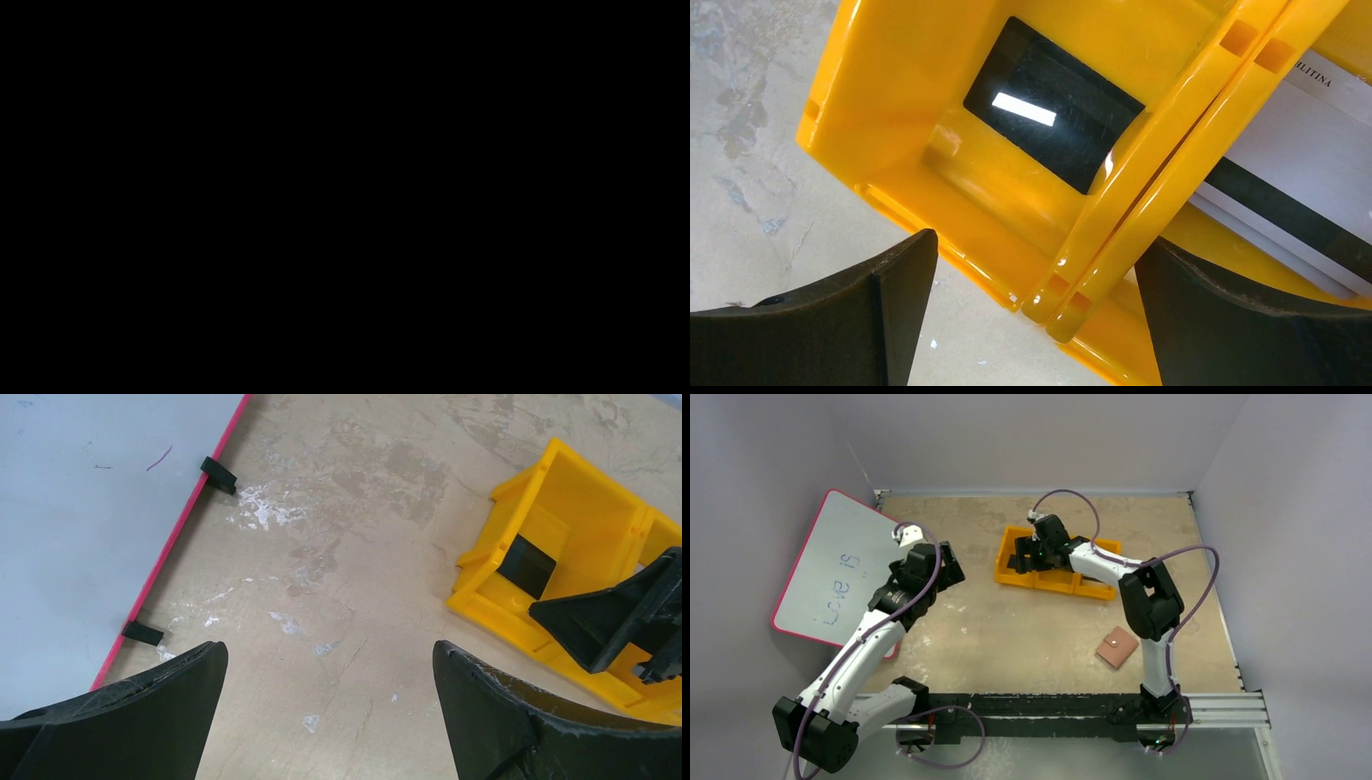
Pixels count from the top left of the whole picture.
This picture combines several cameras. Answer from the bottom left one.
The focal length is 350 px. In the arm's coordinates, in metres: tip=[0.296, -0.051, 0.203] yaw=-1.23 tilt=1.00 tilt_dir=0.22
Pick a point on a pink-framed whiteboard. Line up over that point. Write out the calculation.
Pink-framed whiteboard: at (81, 514)
Where the gripper would land: (299, 645)
Gap right in the picture: about -0.158 m
Gap up in the picture: about 0.089 m
Picture right, in the arm's axes = (cos(yaw), sin(yaw)) = (cos(-1.23), sin(-1.23)) = (0.334, -0.942)
Picture up, in the arm's axes = (-sin(yaw), cos(yaw)) = (0.942, 0.334)
Move = gap right * picture right + gap up * picture up = -0.158 * (0.334, -0.942) + 0.089 * (0.942, 0.334) = (0.031, 0.179) m
New position = tip + move = (0.296, -0.051) + (0.031, 0.179) = (0.327, 0.128) m
Length of the move = sqrt(0.031^2 + 0.179^2) = 0.182 m
Already lined up (within 0.02 m)? 0.182 >= 0.02, so no
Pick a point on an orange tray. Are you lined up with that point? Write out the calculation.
Orange tray: at (579, 499)
Where the gripper would land: (299, 645)
Gap right in the picture: about 0.290 m
Gap up in the picture: about 0.155 m
Picture right, in the arm's axes = (cos(yaw), sin(yaw)) = (cos(-1.23), sin(-1.23)) = (0.334, -0.942)
Picture up, in the arm's axes = (-sin(yaw), cos(yaw)) = (0.942, 0.334)
Move = gap right * picture right + gap up * picture up = 0.290 * (0.334, -0.942) + 0.155 * (0.942, 0.334) = (0.243, -0.221) m
New position = tip + move = (0.296, -0.051) + (0.243, -0.221) = (0.539, -0.272) m
Length of the move = sqrt(0.243^2 + (-0.221)^2) = 0.328 m
Lined up (within 0.02 m)? 0.328 >= 0.02, so no
